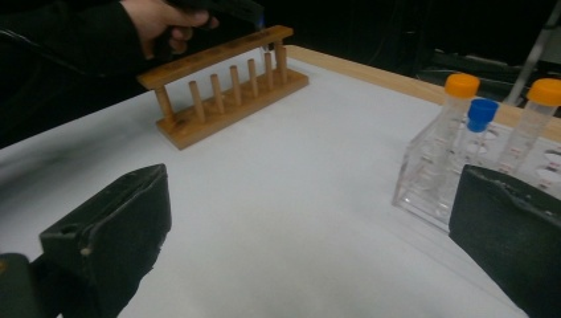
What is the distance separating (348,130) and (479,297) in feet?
0.739

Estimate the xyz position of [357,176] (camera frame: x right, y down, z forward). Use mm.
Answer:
(85, 20, 312)

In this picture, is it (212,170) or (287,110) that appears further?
(287,110)

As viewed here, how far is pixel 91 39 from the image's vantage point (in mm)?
297

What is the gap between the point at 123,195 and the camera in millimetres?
68

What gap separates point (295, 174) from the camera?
12.72 inches

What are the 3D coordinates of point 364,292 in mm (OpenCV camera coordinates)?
(64, 102, 218)

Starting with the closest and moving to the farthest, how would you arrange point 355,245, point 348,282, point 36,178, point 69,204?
1. point 348,282
2. point 355,245
3. point 69,204
4. point 36,178

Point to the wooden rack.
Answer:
(225,85)

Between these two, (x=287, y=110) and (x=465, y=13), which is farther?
(x=465, y=13)

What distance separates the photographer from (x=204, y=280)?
235mm

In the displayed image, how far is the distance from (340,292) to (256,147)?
201 millimetres

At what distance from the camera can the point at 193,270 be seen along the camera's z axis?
0.793 feet

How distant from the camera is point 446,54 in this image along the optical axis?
1.977 m

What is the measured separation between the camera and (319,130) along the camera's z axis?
38.3 centimetres

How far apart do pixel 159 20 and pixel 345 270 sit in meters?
0.333

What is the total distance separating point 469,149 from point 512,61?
6.870ft

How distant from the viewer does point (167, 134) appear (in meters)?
0.379
